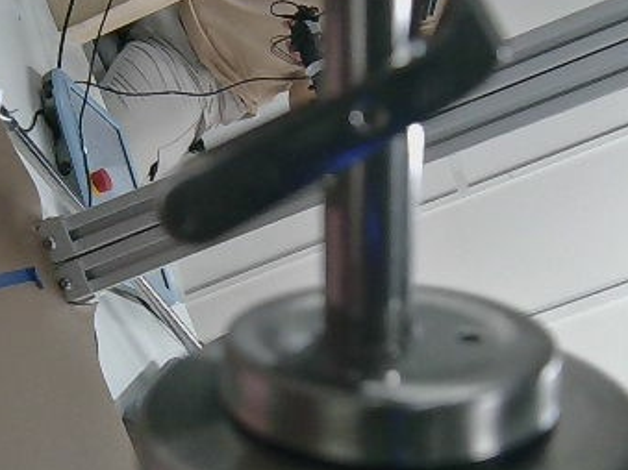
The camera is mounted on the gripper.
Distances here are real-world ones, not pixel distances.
how far between pixel <249, 200> and pixel <76, 339>
20.6 inches
how far between pixel <47, 235> and pixel <573, 371>
20.2 inches
how far between pixel <486, 50> and pixel <588, 206>
97.8 inches
Find how much deeper pixel <47, 235> is than pixel <486, 50> in this image.
19.0 inches
I'd like the distance from the camera to pixel <573, 371>.
7.8 inches
